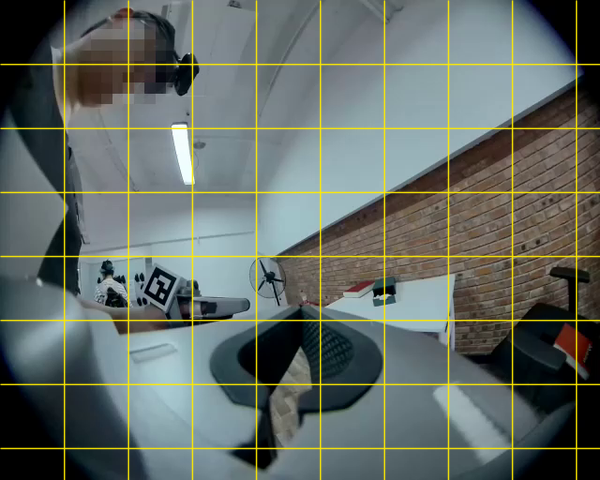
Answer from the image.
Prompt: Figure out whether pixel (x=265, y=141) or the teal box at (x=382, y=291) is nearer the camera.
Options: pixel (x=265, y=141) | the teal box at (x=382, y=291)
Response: the teal box at (x=382, y=291)

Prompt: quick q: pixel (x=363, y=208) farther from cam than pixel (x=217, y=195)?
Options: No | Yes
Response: No

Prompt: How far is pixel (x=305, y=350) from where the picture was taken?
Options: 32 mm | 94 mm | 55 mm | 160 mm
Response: 94 mm

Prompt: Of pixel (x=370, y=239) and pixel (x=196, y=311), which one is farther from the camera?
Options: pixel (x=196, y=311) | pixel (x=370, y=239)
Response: pixel (x=370, y=239)

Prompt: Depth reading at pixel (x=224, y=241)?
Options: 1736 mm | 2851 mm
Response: 2851 mm

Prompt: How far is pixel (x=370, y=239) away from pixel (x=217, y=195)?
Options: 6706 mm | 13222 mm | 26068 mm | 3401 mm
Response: 3401 mm

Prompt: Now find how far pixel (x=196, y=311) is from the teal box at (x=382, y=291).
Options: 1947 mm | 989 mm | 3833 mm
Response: 989 mm

